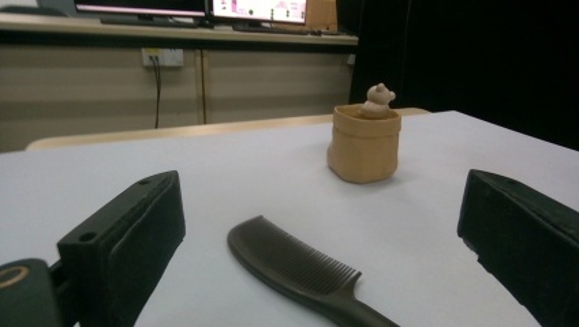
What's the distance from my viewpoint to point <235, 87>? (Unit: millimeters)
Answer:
1538
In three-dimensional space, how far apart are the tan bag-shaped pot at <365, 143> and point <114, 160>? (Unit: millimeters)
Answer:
291
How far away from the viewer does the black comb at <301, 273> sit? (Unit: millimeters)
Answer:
211
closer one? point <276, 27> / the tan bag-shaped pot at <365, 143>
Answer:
tan bag-shaped pot at <365, 143>
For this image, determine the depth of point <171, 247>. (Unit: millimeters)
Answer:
85
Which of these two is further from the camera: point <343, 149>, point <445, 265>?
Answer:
point <343, 149>
